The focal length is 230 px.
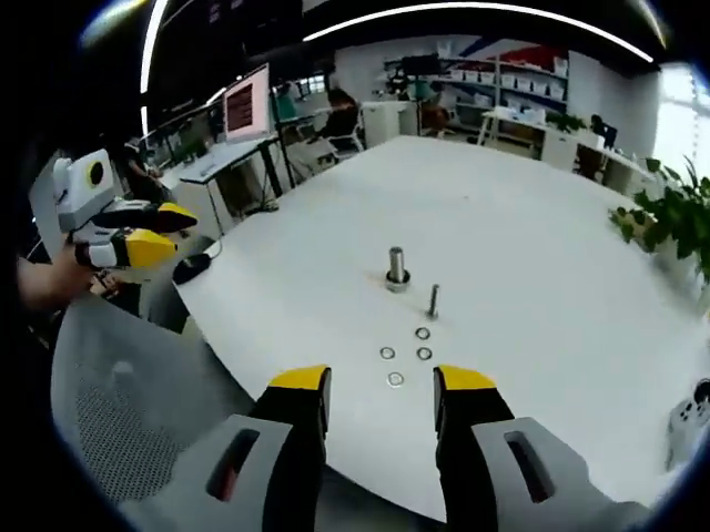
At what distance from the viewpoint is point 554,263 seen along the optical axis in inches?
13.64

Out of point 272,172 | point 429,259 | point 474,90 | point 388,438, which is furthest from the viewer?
point 474,90

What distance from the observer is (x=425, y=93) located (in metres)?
3.19

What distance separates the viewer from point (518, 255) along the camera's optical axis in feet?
1.22

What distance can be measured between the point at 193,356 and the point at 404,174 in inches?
27.19

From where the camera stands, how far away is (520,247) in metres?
0.39

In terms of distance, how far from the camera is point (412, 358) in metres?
0.26

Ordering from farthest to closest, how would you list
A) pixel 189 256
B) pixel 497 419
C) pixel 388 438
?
pixel 189 256 > pixel 388 438 > pixel 497 419

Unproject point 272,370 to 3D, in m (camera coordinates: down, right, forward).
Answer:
(0.137, -0.131, 0.258)

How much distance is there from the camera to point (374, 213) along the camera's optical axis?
1.678 ft

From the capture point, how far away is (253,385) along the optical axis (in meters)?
0.24

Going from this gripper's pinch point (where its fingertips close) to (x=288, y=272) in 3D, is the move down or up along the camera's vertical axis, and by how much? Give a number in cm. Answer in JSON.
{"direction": "up", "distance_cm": 4.1}

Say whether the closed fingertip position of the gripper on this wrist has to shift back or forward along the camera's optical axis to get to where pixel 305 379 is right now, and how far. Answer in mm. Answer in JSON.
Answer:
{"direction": "back", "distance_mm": 40}

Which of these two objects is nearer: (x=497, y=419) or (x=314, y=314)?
(x=497, y=419)

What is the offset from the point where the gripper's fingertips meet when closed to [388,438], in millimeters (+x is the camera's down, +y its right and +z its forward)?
(124, 3, 65)

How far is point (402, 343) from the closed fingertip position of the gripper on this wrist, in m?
0.16

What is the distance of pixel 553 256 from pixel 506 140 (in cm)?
484.5

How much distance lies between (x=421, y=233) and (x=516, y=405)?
33.9 cm

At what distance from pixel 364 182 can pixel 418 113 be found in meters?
3.75

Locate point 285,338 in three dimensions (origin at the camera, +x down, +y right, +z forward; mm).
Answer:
(103, -122, 295)

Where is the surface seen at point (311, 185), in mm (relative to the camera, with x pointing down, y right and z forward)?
(-244, -196, 680)

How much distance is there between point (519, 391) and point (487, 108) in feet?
18.28

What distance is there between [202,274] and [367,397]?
0.44 m

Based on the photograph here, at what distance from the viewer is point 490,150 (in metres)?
0.88

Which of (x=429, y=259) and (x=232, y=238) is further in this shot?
(x=232, y=238)

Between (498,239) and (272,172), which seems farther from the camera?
(272,172)

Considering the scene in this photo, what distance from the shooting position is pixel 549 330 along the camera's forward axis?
0.25 meters
